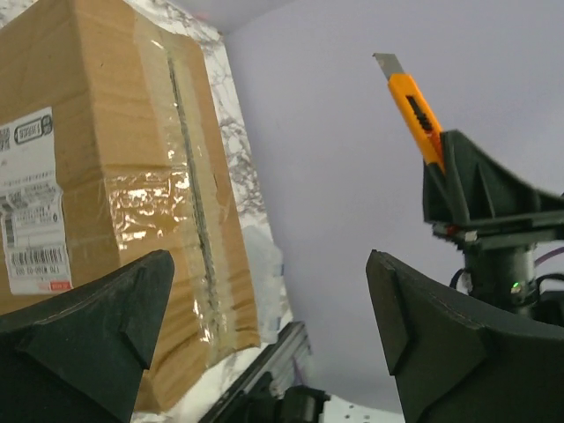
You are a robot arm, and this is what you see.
How far must the fingertips go to be at the blade-out orange utility knife located at x=418, y=115, in inches? Answer in JSON.
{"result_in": 9.3}
Question for the scene: gripper goes 1 inch ahead in its facing direction — is the white label located at x=32, y=222 still beyond it? Answer in JSON.
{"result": true}
